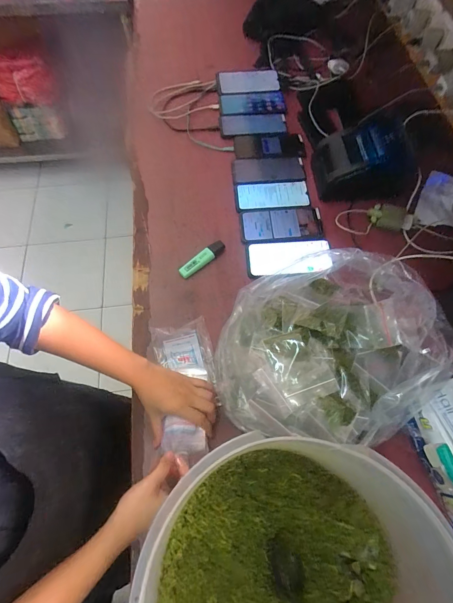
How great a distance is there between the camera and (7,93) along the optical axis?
4.655ft

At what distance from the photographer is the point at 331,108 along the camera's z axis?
2.496ft

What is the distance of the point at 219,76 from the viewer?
78.7cm

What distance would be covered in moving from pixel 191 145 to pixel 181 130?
0.053 metres

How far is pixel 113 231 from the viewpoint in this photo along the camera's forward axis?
1.543m

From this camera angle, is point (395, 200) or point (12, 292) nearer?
point (12, 292)

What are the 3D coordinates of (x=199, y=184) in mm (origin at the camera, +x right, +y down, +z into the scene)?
(-61, -266, 685)

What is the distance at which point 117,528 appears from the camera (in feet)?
1.092

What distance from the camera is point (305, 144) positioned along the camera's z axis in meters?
0.698

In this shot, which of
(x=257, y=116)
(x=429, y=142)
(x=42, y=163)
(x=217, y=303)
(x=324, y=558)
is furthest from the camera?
(x=42, y=163)

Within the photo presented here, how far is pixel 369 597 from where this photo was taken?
293 millimetres

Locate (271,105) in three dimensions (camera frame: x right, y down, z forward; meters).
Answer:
(0.113, -0.494, 0.760)

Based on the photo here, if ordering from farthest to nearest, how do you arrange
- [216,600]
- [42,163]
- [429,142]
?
[42,163]
[429,142]
[216,600]

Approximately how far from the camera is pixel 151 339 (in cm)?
52.6

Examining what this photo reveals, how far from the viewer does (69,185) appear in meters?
1.606

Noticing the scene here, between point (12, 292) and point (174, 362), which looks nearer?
point (12, 292)

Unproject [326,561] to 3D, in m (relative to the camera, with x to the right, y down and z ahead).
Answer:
(0.109, 0.285, 0.315)

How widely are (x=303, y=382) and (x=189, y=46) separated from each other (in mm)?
1220

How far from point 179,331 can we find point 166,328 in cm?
2.3

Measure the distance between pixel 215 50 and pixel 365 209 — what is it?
0.949 m

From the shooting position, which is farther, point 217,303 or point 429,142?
point 429,142

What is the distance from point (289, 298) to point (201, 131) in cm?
52.1

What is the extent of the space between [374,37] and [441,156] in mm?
408
